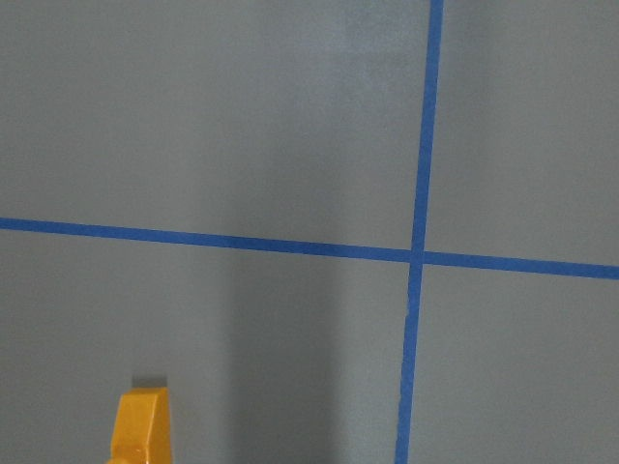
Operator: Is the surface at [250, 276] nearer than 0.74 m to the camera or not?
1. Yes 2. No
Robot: 1. Yes
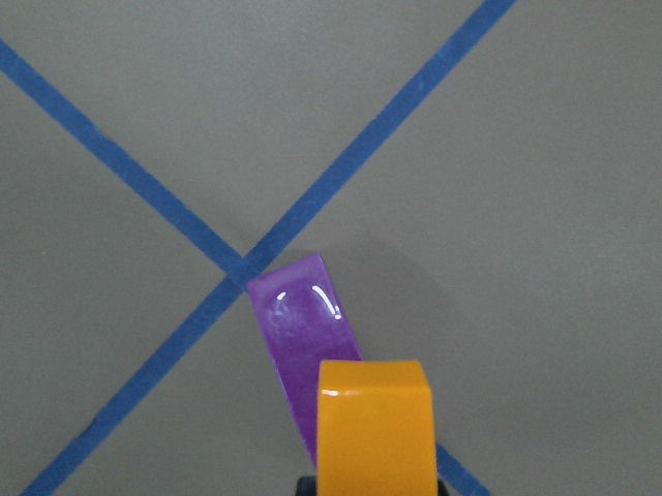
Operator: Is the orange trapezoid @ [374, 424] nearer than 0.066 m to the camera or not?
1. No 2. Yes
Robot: 1. No
